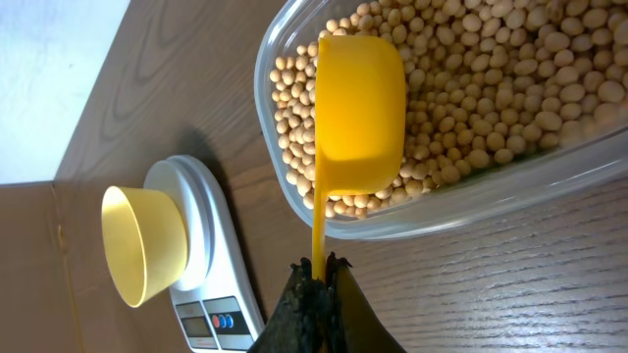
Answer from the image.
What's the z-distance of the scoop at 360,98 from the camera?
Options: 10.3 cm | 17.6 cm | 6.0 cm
10.3 cm
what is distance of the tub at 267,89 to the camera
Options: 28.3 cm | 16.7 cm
16.7 cm
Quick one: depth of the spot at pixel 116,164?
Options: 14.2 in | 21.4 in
21.4 in
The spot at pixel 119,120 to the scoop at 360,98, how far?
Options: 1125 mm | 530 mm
530 mm
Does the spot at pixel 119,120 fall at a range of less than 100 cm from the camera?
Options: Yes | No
Yes
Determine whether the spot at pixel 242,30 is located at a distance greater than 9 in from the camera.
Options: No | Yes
Yes
